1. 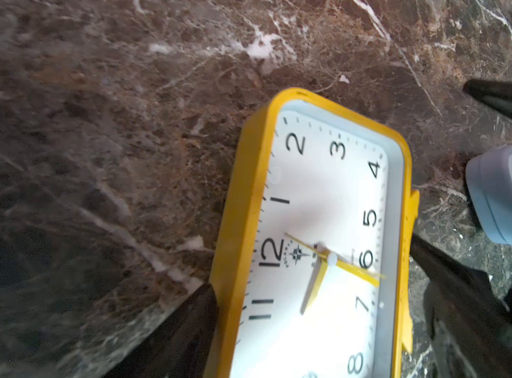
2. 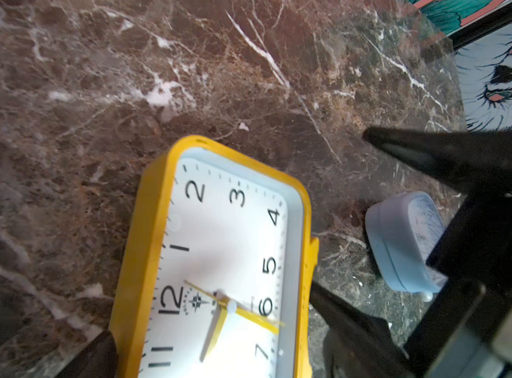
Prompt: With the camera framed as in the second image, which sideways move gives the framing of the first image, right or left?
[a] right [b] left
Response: [b]

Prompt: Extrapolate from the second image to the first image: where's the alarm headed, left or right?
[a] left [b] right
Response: [b]

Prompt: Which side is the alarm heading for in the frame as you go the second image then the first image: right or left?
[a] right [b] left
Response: [a]

